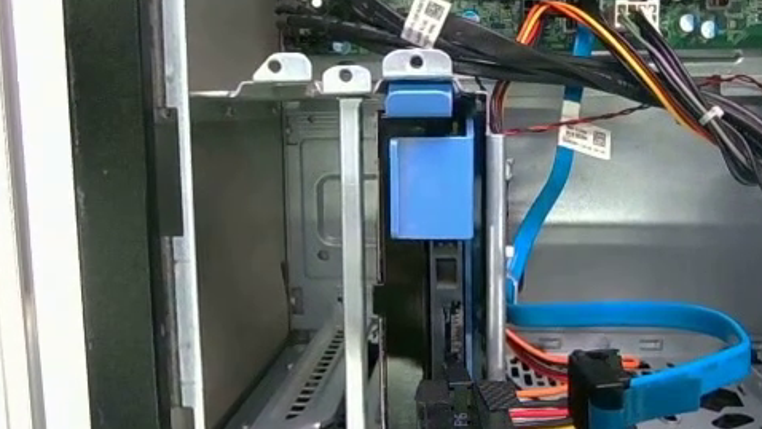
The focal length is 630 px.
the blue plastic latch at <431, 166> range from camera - 16.1 cm
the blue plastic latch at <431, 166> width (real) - 2.1 cm
